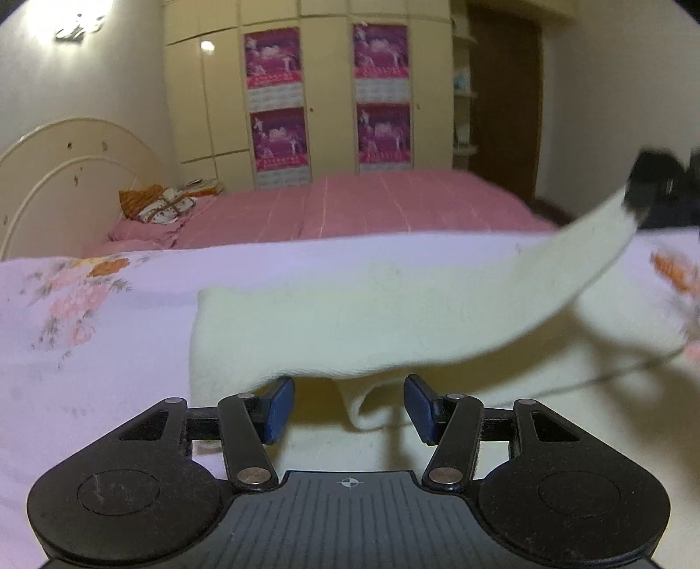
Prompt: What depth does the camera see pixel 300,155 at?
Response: Approximately 2.272 metres

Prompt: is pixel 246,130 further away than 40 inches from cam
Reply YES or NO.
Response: YES

